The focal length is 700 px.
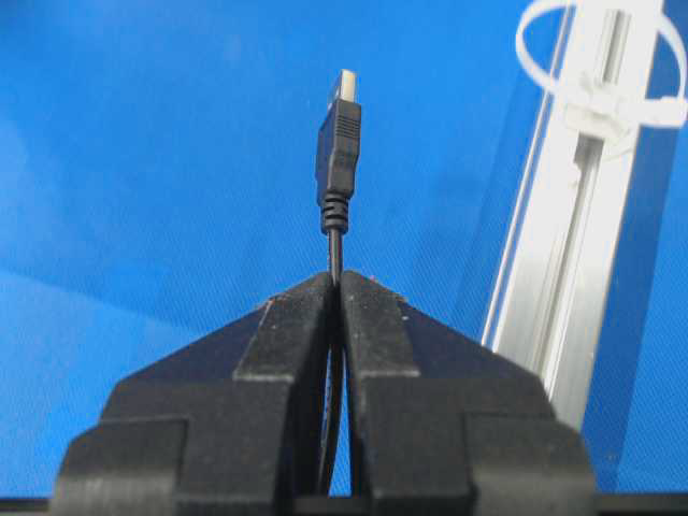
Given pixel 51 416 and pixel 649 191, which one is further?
pixel 649 191

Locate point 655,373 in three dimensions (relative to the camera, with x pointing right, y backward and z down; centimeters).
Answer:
(10.2, -22.6, 3.4)

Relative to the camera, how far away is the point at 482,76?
0.265 m

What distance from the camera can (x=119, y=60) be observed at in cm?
26.6

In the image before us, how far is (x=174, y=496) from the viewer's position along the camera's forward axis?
78 mm

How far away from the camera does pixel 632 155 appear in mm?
221

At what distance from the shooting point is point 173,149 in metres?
0.252

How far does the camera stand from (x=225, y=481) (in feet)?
0.255

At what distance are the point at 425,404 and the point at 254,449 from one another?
2.1 cm

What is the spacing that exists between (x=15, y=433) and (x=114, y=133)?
4.29 inches

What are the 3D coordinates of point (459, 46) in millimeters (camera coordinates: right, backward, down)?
(46, -269, -85)

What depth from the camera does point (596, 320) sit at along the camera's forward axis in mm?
207

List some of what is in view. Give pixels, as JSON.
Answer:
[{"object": "wire", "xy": [339, 141]}]

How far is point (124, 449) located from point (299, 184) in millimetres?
178

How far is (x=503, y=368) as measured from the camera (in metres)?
0.096

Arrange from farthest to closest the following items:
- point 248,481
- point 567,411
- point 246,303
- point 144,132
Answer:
1. point 144,132
2. point 246,303
3. point 567,411
4. point 248,481

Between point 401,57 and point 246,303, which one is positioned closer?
point 246,303

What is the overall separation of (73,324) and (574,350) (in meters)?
0.158
